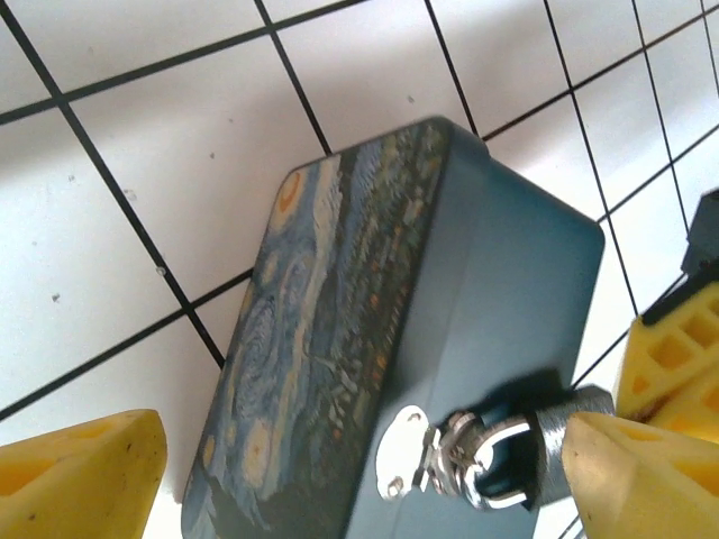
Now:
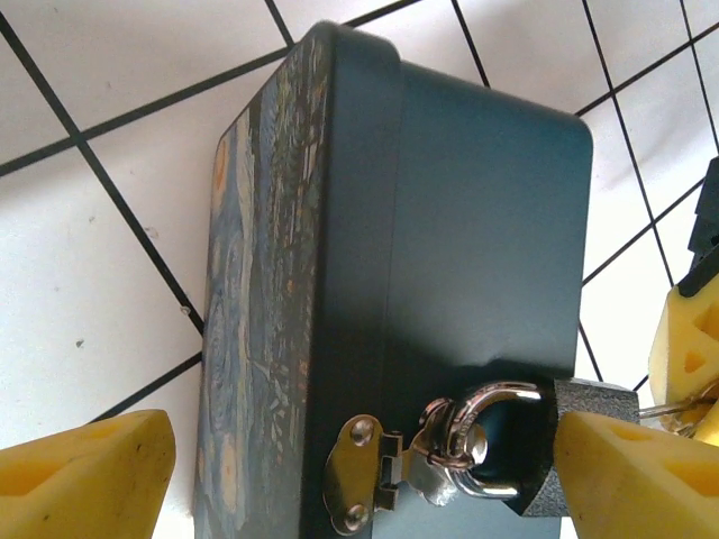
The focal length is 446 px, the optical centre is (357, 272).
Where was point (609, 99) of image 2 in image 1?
[568, 96]
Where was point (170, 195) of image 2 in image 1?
[149, 160]
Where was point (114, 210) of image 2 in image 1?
[93, 170]
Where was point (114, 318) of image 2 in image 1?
[90, 274]
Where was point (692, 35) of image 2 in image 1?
[645, 42]
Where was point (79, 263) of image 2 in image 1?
[57, 219]
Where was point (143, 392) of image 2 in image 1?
[117, 348]
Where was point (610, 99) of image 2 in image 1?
[569, 96]
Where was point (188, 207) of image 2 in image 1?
[166, 171]
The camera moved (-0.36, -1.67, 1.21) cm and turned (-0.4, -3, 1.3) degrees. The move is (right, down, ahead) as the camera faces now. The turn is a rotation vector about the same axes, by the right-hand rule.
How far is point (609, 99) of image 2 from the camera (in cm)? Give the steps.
In image 1: (568, 96)
Lens distortion: small
With the camera's turn undone = (568, 96) rotated by (0.4, 3, -1.3) degrees = (594, 82)
Shift in y = 82 - 99 = -17 px
Pixels from centre = 82 - 272 = -190 px
Depth = (focal length · move down - pixels from centre · move ahead) / shift = (446 · (-1.67) - (-190) · 1.21) / (-17) = (-744.82 - (-229.9)) / (-17) = -514.92 / (-17) = 30.3 cm
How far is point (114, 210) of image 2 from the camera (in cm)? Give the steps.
In image 1: (93, 170)
Lens distortion: small
With the camera's turn undone = (93, 170) rotated by (0.4, 3, -1.3) degrees = (121, 175)
Shift in y = 175 - 210 = -35 px
Pixels from centre = 175 - 272 = -97 px
Depth = (focal length · move down - pixels from centre · move ahead) / shift = (446 · (-1.67) - (-97) · 1.21) / (-35) = (-744.82 - (-117.37)) / (-35) = -627.45 / (-35) = 17.9 cm
